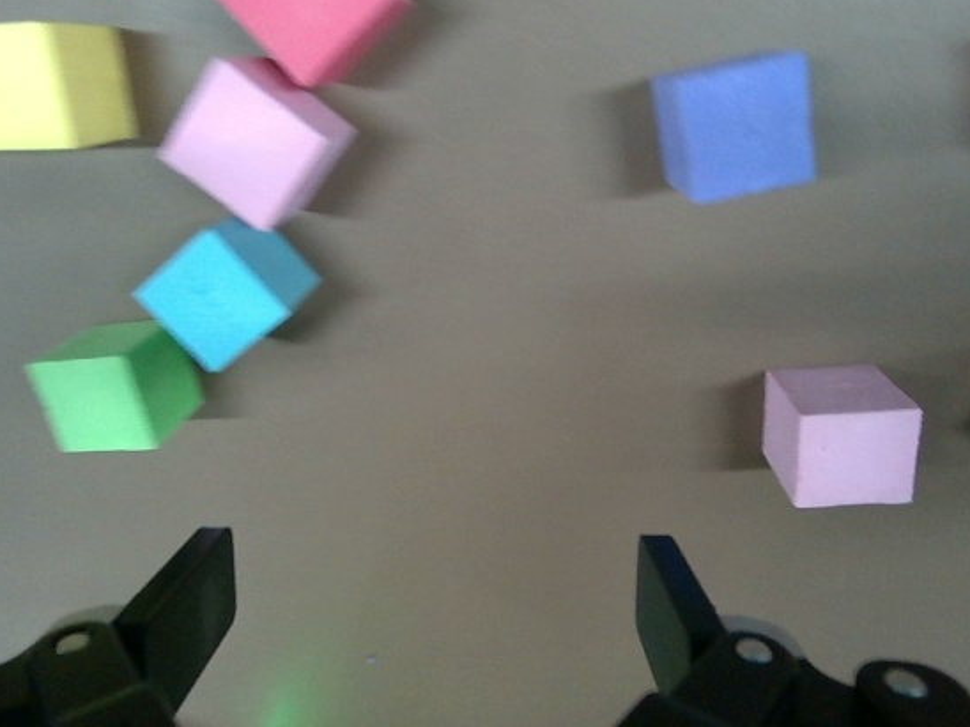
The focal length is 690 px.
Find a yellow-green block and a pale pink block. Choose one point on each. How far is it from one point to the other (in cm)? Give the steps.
Yellow-green block: at (16, 85), depth ≈ 33.1 cm
Pale pink block: at (252, 135), depth ≈ 33.1 cm
Gap across the image ≈ 11.8 cm
Depth gap = 33.1 - 33.1 = 0.0 cm
Total distance = √(gap across the image² + depth gap²) = √(11.8² + 0.0²) = 11.8 cm
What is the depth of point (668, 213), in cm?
39.0
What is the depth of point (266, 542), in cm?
49.0
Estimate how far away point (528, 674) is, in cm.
51.8
